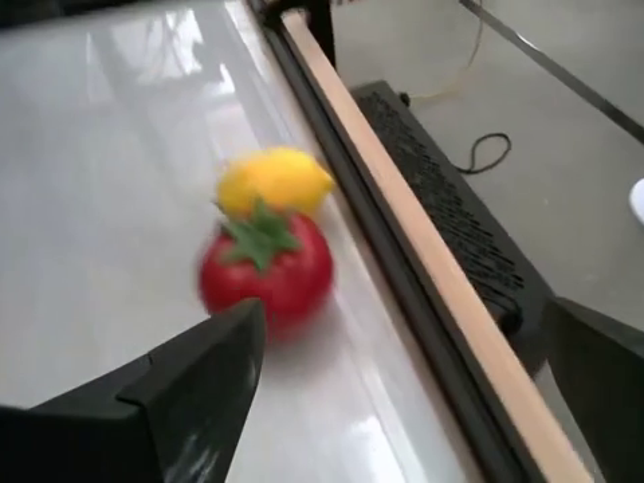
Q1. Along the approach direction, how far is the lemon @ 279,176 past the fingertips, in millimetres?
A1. 161 mm

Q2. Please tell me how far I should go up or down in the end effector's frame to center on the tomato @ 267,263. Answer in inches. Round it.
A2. down 1 in

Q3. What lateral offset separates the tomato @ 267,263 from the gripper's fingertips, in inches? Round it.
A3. left 2 in

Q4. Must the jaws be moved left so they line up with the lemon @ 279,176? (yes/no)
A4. yes

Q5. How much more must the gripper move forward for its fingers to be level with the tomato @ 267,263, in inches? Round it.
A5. 4 in

